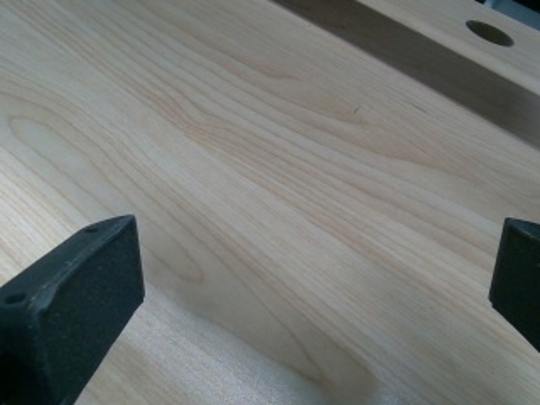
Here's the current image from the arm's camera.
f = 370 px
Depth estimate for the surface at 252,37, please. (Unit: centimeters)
33.8 centimeters
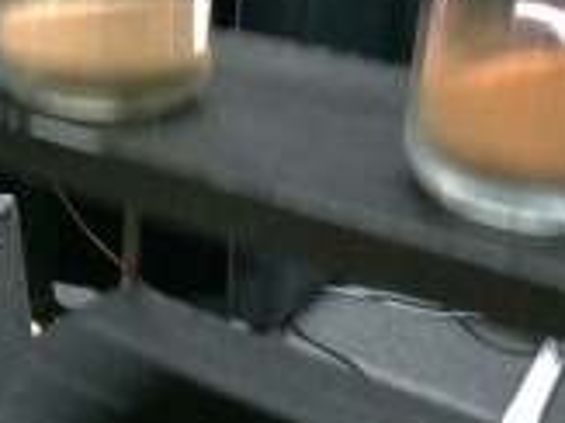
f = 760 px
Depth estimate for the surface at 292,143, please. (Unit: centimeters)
20.3 centimeters
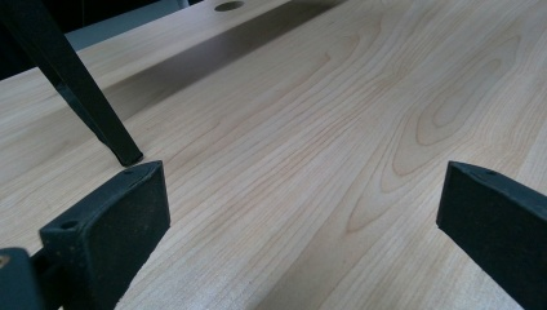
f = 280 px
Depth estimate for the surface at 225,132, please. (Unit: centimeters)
28.1 centimeters
